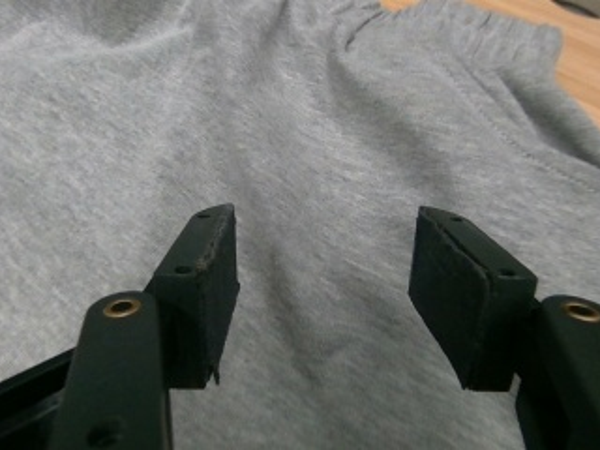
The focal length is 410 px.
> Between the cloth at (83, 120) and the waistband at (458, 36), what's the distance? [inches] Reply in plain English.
Taking depth into account, the cloth at (83, 120) and the waistband at (458, 36) are 7.0 inches apart.
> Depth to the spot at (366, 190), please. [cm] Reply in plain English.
In this image, the depth of the spot at (366, 190) is roughly 15.0 centimeters.
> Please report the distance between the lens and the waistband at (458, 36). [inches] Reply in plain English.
The waistband at (458, 36) lies at roughly 8.0 inches from the camera.
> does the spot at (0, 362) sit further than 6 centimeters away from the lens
Yep
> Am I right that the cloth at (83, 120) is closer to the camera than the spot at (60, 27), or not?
Yep
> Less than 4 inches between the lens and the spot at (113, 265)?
Nope
